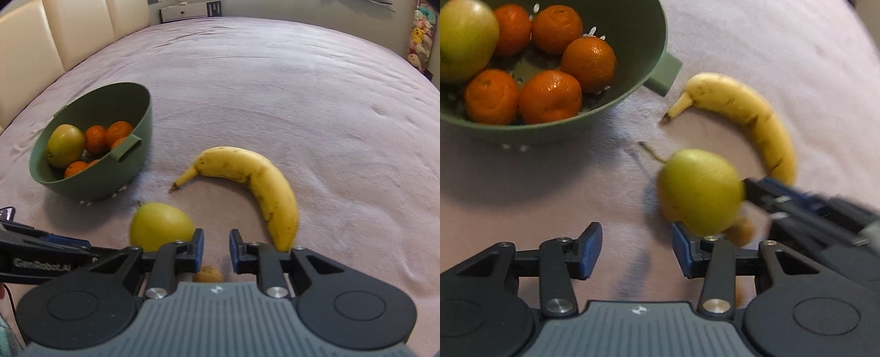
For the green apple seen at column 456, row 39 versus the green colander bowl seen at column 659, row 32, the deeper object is the green colander bowl.
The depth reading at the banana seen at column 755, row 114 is 0.252 m.
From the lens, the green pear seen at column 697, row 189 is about 0.170 m away.
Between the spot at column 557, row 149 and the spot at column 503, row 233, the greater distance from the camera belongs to the spot at column 557, row 149.
